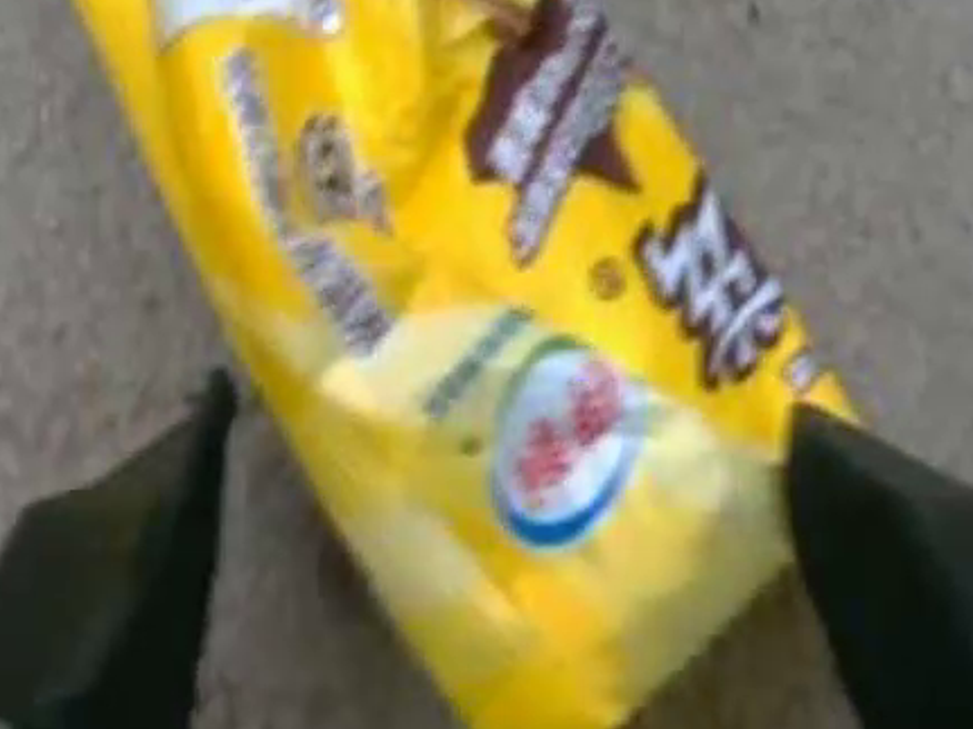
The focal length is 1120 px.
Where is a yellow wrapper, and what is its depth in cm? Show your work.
Location: (524, 353)
Edges: (211, 293), (610, 32)
Span in pixels = √((610 - 211)² + (293 - 32)²) = 477 px
Actual span ≈ 5.4 cm
Distance = focal length · actual span / span in pixels = 1120 · 5.4 / 477 = 12.7 cm
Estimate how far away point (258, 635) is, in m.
0.14
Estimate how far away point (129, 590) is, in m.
0.09
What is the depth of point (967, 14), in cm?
17.6
